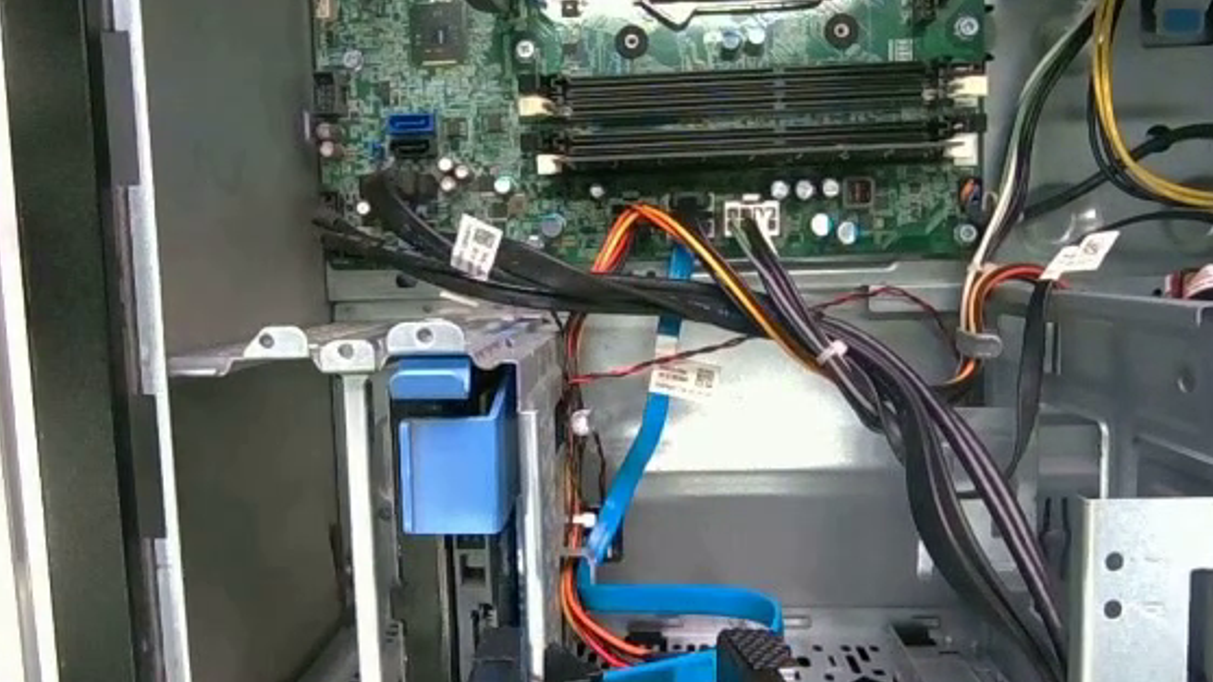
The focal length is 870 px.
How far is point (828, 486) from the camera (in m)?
0.34
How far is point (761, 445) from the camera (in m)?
0.34
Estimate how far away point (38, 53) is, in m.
0.17
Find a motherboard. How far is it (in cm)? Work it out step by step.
Position in the image: (706, 7)
Edge pixels: (314, 31), (985, 31)
Apparent size = 985 - 314 = 671 px
Real size ≈ 24.6 cm
Depth = focal length * real size / apparent size = 870 * 24.6 / 671 = 31.9 cm
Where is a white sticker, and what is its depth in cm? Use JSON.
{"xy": [478, 240], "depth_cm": 25.6}
